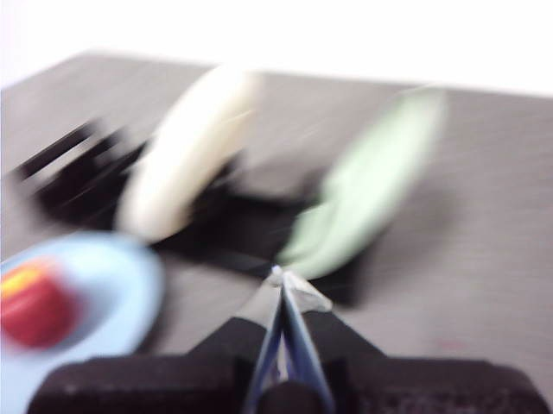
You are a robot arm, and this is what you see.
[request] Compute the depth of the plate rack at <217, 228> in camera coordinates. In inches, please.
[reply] The camera is separated from the plate rack at <217, 228> by 17 inches.
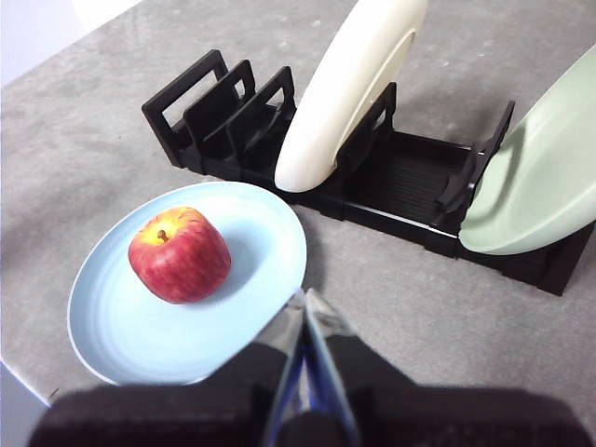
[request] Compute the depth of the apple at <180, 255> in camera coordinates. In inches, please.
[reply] The camera is separated from the apple at <180, 255> by 12 inches.
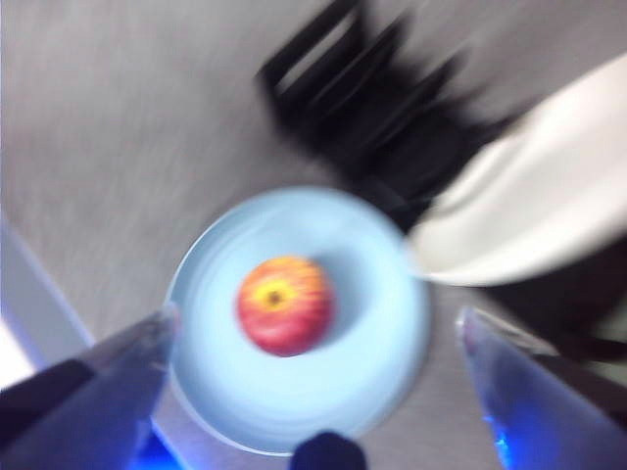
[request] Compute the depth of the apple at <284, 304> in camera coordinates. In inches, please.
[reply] The camera is separated from the apple at <284, 304> by 11 inches.
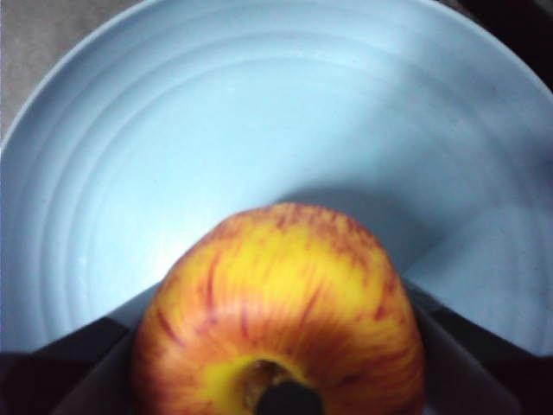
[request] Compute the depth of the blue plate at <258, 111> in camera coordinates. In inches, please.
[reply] The camera is separated from the blue plate at <258, 111> by 5 inches.
